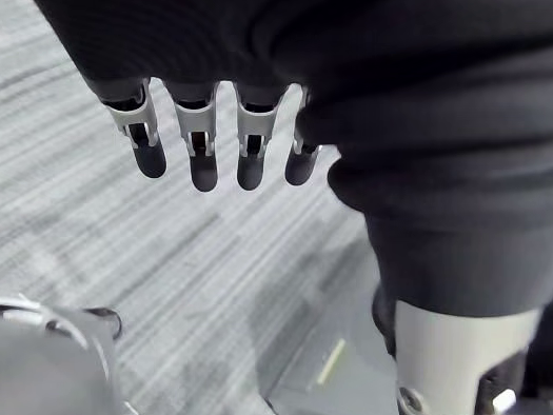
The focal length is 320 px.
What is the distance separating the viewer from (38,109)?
59.7 cm

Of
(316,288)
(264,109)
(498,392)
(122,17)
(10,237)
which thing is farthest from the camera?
(316,288)

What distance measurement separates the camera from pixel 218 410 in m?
0.53

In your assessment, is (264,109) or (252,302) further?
(252,302)

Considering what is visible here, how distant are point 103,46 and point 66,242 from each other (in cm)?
57.4

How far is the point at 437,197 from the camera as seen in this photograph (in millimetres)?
61

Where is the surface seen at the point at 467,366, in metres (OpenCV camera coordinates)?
(0.050, 0.042, 0.084)

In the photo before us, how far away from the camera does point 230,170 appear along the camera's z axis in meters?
0.73

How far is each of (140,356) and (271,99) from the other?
537 mm

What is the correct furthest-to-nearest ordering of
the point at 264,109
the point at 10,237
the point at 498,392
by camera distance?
the point at 10,237 > the point at 264,109 > the point at 498,392

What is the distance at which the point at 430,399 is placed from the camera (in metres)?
0.10

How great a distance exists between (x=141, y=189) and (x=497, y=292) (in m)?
0.64

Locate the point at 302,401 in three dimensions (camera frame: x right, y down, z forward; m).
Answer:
(0.047, 0.352, 0.557)

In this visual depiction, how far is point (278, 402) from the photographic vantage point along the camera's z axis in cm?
57.8

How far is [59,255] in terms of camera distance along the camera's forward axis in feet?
1.71

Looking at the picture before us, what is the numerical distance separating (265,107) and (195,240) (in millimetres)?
531

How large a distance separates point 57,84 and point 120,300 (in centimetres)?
44.5

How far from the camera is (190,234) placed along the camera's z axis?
0.63 m

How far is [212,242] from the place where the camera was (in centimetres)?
64.8

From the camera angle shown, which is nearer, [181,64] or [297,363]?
[181,64]

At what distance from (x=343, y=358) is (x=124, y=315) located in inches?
15.47

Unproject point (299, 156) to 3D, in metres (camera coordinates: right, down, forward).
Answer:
(0.012, -0.026, 0.168)

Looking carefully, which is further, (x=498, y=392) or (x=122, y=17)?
(x=498, y=392)
